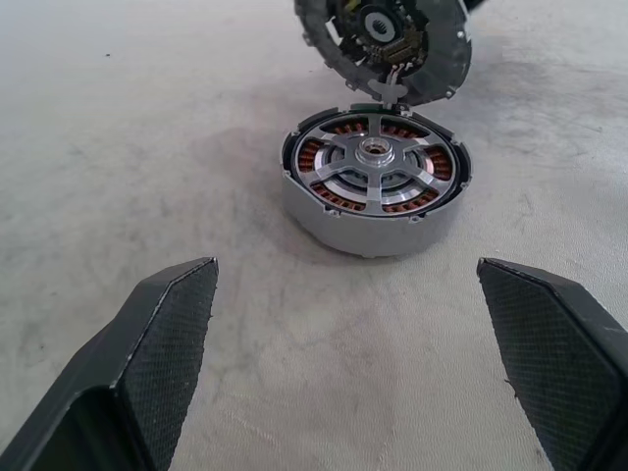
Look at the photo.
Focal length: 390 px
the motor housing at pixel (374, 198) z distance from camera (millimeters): 165
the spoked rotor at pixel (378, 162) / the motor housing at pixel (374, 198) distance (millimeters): 23
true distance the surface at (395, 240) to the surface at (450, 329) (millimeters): 42
